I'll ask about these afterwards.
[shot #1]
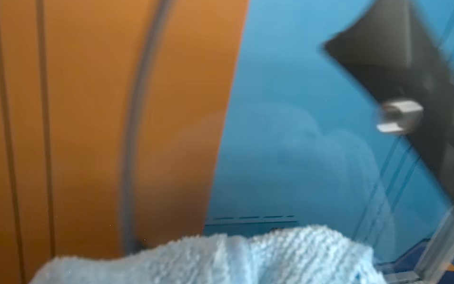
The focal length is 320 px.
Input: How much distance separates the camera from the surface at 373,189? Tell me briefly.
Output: 57.6 cm.
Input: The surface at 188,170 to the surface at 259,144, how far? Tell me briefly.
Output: Roughly 10.8 cm in a straight line.
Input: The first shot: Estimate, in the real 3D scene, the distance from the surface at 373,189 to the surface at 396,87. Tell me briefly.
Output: About 50.5 cm.
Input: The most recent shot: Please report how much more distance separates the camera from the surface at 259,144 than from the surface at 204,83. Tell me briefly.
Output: by 6.1 cm
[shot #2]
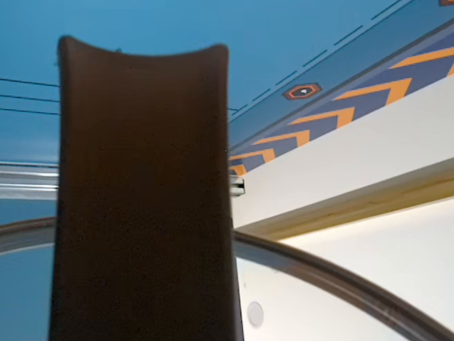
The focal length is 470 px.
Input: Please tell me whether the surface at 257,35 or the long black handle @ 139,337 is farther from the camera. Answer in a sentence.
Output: The surface at 257,35, it's more distant.
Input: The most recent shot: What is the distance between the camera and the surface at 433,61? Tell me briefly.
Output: About 61.1 cm from the camera.
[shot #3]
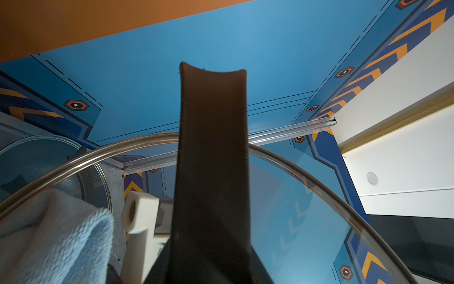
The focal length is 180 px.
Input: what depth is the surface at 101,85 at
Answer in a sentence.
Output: It's roughly 35.0 cm from the lens.
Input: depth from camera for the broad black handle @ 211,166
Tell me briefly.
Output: Depth: 8.0 cm.
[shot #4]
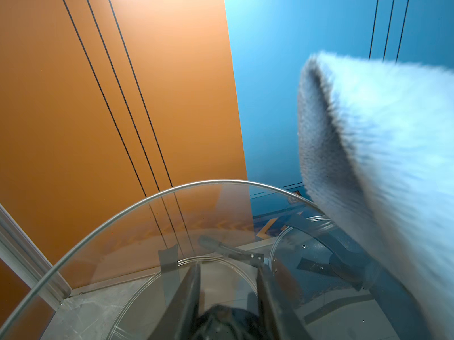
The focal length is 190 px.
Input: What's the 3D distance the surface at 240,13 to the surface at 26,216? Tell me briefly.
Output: About 67.3 cm apart.
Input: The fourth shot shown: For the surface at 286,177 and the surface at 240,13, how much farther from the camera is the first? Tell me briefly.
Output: Estimated 17.6 cm.
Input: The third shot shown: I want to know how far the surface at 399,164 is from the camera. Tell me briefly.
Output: Depth: 200.1 cm.
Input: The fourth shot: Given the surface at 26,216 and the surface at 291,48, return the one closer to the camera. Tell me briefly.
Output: The surface at 291,48.
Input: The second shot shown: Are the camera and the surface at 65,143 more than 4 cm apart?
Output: Yes.
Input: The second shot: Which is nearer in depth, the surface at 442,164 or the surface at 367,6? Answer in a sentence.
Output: The surface at 367,6 is the nearer one.
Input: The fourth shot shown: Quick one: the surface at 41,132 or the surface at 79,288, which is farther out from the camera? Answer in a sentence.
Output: That would be the surface at 41,132.
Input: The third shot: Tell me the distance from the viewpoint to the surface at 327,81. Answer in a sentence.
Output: The depth is 58.1 cm.
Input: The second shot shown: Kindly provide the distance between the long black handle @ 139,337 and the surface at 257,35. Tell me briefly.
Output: Approximately 45.0 cm.
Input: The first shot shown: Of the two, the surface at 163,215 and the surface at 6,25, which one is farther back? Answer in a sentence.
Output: The surface at 163,215 is the farther one.
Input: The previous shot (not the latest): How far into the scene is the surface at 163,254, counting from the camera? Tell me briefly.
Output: Roughly 7.7 cm.
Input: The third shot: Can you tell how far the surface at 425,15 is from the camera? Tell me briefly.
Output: Roughly 41.9 cm.
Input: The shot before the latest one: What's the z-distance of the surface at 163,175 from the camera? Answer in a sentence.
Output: I'd estimate 81.3 cm.
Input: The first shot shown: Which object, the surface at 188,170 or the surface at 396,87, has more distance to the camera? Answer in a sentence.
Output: That would be the surface at 188,170.
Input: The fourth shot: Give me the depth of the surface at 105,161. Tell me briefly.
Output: About 45.6 cm.
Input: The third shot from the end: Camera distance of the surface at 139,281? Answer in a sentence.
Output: Its depth is about 7.6 cm.
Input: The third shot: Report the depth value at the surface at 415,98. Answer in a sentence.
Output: The camera is 171.0 cm from the surface at 415,98.
